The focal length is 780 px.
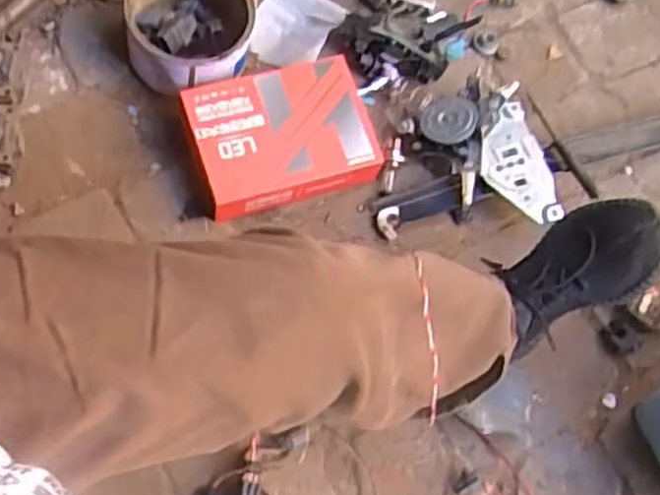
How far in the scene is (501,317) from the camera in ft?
2.413

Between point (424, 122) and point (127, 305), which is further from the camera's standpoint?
point (424, 122)

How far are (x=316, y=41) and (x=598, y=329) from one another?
0.504 metres

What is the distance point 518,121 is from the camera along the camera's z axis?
1.001m

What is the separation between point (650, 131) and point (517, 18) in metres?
0.239

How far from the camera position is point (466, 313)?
70.2 cm

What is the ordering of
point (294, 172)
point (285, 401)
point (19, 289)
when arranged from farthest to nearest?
point (294, 172) > point (285, 401) > point (19, 289)

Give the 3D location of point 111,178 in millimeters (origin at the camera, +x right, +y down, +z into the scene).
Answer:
(-264, -83, 929)

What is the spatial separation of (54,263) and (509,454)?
0.604 meters

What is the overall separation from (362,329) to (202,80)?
0.506 metres

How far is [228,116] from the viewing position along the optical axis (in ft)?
3.026

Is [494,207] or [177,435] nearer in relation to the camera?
[177,435]

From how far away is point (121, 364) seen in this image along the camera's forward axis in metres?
0.424

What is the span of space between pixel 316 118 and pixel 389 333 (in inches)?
16.30

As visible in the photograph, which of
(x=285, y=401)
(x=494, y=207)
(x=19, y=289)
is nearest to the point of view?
(x=19, y=289)

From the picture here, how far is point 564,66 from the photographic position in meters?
1.093

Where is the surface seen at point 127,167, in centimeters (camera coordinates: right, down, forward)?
(-24.5, -9.6, 93.1)

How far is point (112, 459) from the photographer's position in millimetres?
444

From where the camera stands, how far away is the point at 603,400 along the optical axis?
94.2 centimetres

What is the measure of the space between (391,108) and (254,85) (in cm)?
20.1

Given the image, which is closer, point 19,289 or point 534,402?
point 19,289

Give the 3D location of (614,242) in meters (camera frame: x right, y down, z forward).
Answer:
(0.277, -0.005, 0.789)

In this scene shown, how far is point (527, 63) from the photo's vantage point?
1.085 metres
